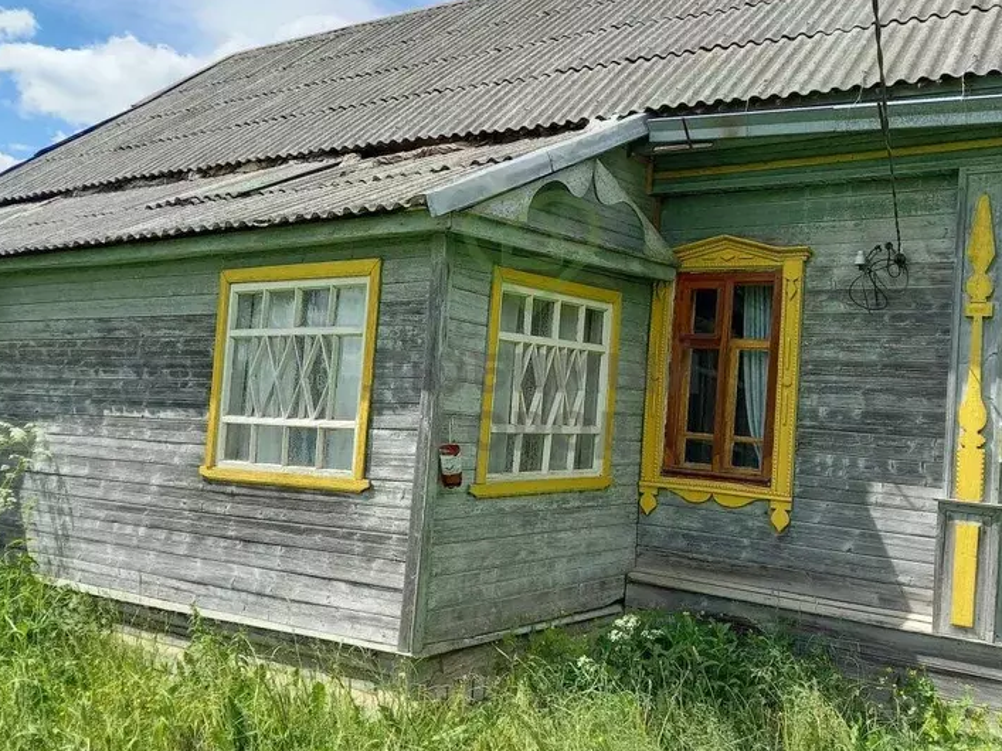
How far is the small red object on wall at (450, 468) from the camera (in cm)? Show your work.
Opposite edges: (449, 442), (452, 489)
Real span ≈ 26.9 cm
Span in the image = √((452 - 449)² + (489 - 442)²) = 47 px
Focal length ≈ 990 px
Distance = focal length · real span / span in the image = 990 · 26.9 / 47 = 566.6 cm
